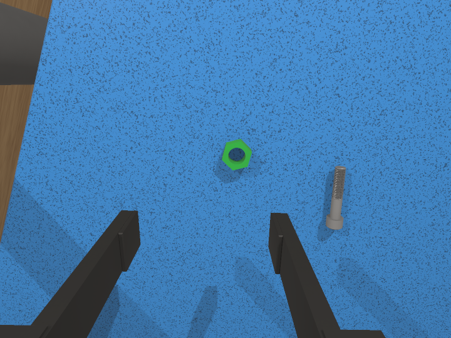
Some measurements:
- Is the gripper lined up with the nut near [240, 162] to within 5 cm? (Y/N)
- Y
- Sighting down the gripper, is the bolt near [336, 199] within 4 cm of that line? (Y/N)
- N
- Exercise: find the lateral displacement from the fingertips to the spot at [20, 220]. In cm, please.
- left 15.6 cm
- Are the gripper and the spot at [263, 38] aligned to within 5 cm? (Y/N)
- N
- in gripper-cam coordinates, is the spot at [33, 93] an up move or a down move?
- up
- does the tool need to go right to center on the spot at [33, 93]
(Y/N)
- N
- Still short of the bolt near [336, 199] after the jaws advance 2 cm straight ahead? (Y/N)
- Y
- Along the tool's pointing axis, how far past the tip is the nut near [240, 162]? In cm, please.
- 6.2 cm
